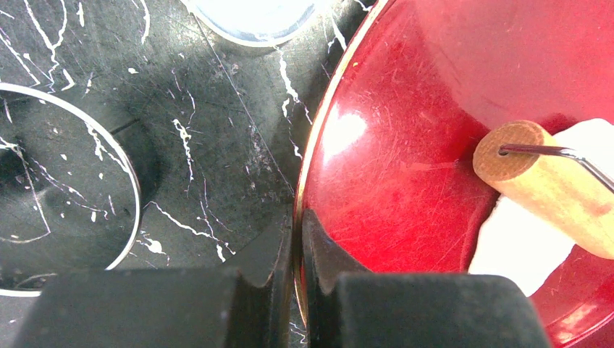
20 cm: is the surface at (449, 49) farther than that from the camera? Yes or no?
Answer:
No.
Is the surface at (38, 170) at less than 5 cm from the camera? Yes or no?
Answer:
No.
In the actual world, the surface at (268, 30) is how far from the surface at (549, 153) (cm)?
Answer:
Approximately 11.9 cm.
